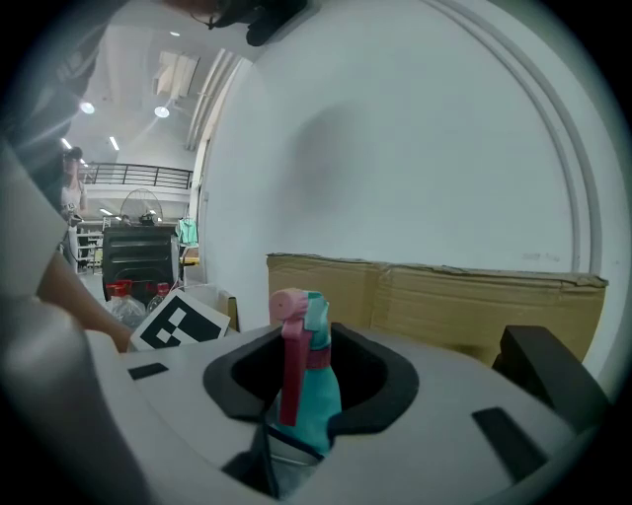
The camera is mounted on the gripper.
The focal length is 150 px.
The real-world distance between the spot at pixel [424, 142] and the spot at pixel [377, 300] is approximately 24 centimeters.
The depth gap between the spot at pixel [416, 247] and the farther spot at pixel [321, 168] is 11 centimeters.
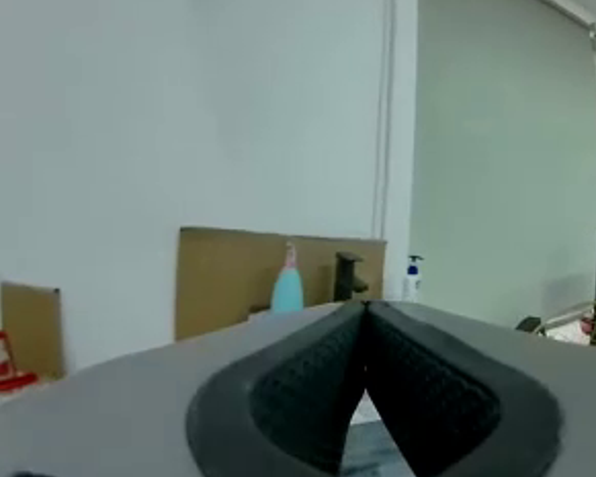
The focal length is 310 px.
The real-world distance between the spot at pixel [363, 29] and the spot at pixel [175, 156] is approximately 76 centimeters.
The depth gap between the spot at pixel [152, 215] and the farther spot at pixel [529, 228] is 44 centimeters.
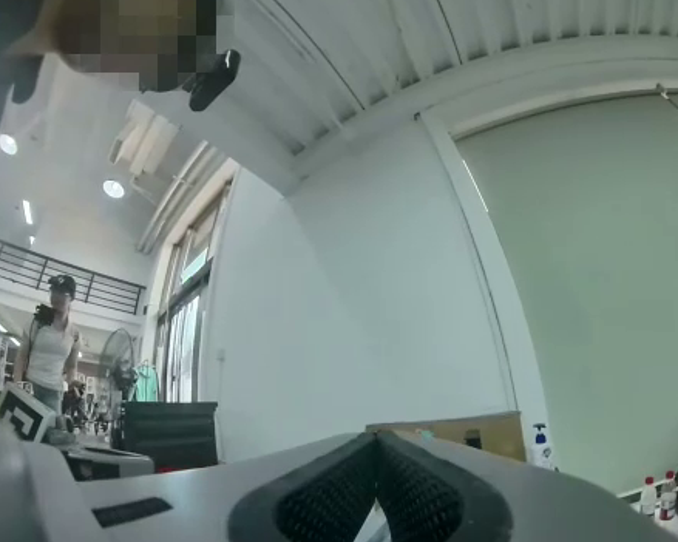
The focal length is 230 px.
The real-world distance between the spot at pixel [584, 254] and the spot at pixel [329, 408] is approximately 136 centimeters.
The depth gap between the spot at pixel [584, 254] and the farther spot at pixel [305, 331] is 59 centimeters.
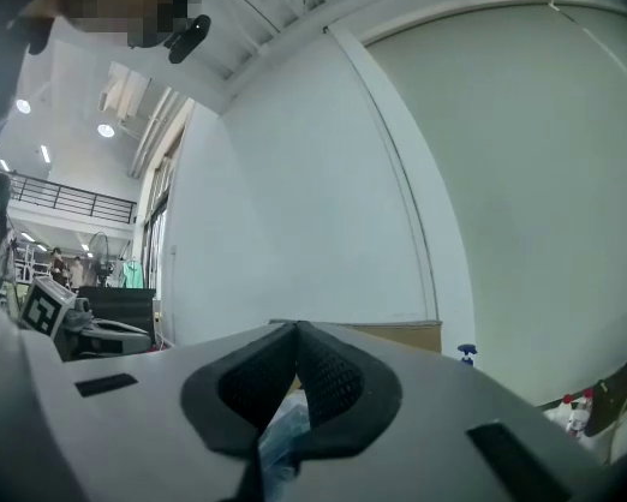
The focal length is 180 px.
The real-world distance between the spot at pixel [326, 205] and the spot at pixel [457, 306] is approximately 52 centimeters.
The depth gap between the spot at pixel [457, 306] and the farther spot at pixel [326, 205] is 26 centimeters.
